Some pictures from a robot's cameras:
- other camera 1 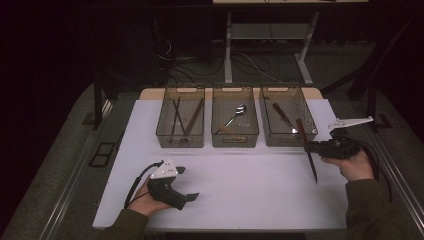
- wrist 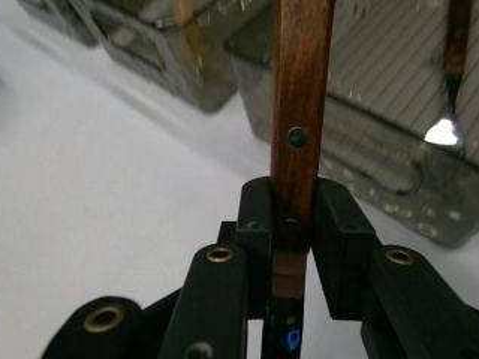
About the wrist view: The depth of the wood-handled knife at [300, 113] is 8 centimetres.
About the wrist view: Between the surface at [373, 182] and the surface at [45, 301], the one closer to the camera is the surface at [373, 182].
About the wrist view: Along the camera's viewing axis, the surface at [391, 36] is 25 centimetres out.
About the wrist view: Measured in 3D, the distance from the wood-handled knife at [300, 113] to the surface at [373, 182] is 10 centimetres.
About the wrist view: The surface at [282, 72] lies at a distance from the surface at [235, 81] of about 18 centimetres.
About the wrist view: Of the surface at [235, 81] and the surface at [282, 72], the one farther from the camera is the surface at [235, 81].
